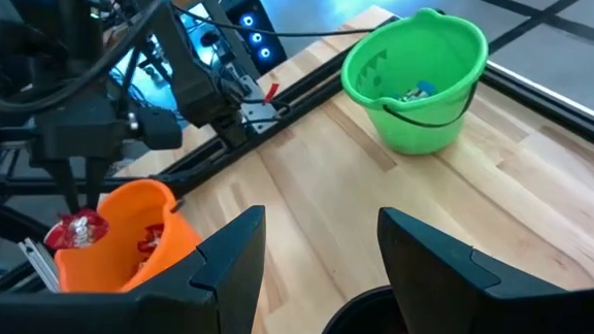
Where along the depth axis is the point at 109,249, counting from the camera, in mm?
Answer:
The point at 109,249 sits about 473 millimeters away.
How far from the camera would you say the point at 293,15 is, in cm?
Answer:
Estimated at 260.1 centimeters.
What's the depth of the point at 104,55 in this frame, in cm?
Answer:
The camera is 30.2 centimeters from the point at 104,55.
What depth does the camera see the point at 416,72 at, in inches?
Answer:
I'd estimate 18.9 inches.
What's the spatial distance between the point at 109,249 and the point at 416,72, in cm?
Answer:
Looks like 50.5 centimeters.
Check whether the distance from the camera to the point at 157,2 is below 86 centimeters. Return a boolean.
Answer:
True
